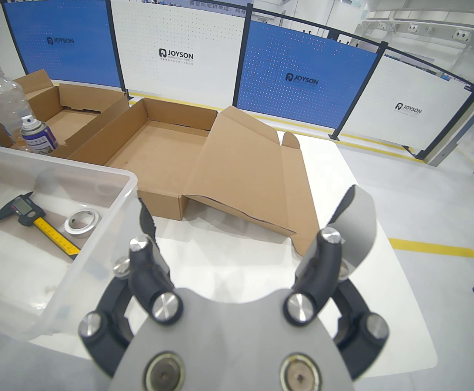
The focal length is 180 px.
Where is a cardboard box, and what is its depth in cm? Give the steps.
Position in the image: (236, 169)
Endpoints: (95, 135), (310, 192)
Apparent span = √((310 - 95)² + (192 - 135)²) = 222 px
True span ≈ 48.0 cm
Depth = focal length × true span / apparent span = 180 × 48.0 / 222 = 38.9 cm
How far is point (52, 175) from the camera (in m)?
0.259
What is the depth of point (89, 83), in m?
2.315
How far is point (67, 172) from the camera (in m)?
0.249
